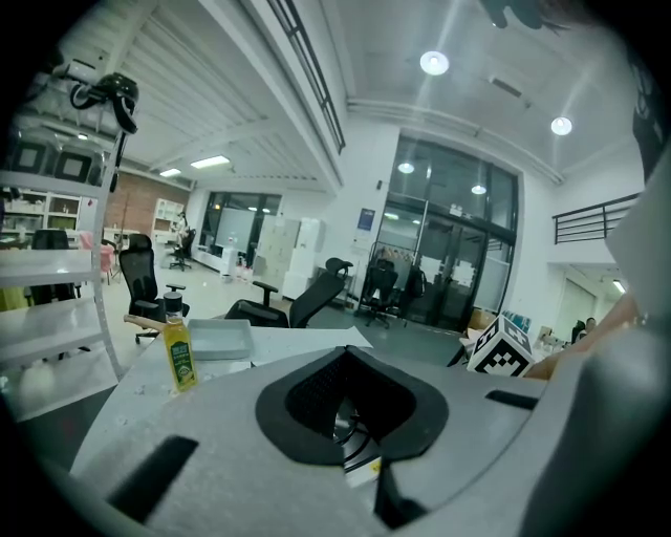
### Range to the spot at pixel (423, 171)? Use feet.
Roughly 10.4 ft.

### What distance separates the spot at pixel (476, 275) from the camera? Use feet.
10.0 ft.

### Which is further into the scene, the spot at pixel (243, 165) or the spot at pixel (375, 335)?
Probably the spot at pixel (243, 165).

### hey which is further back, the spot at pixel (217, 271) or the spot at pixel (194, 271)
The spot at pixel (217, 271) is more distant.

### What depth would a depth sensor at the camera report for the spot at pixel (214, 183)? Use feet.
It's roughly 12.5 ft from the lens.

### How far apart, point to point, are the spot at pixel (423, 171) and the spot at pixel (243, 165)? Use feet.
Roughly 13.7 ft.

